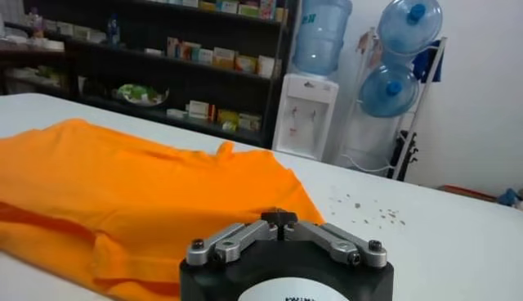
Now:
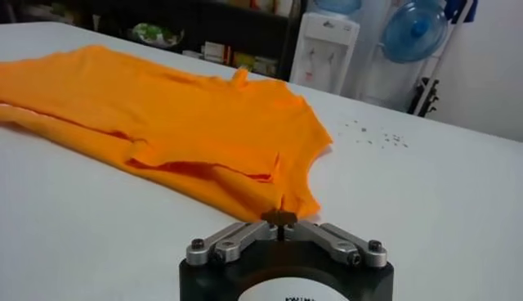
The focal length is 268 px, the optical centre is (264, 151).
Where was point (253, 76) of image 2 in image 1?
[239, 146]
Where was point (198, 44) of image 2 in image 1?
[182, 103]
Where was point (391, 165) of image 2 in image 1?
[392, 251]
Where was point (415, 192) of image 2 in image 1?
[425, 289]
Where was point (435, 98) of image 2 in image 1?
[416, 150]
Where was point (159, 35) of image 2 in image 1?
[144, 95]
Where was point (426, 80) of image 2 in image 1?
[404, 133]
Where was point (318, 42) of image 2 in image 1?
[300, 100]
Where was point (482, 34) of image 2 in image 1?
[449, 91]
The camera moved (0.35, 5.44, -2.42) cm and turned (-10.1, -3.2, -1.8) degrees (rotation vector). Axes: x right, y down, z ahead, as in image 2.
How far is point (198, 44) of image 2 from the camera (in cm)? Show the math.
In image 1: (182, 103)
Lens distortion: small
Corrected for the turn = (182, 103) rotated by (10.1, 3.2, 1.8) degrees = (197, 51)
Shift in y = 51 − 44 = 7 px, too small to triangulate
Depth by eye ≈ 200.7 cm
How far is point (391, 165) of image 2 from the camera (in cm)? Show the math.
In image 1: (392, 251)
Lens distortion: small
Corrected for the turn = (392, 251) rotated by (10.1, 3.2, 1.8) degrees = (401, 206)
Shift in y = 206 − 165 = 41 px
Pixels from centre = 206 − 151 = 55 px
Depth = (focal length × move down − pixels from centre × move ahead) ÷ shift = (268 × 5.44 − 55 × (-2.42)) ÷ 41 = (1457.92 − (-133.1)) ÷ 41 = 1591.02 ÷ 41 = 38.8 cm
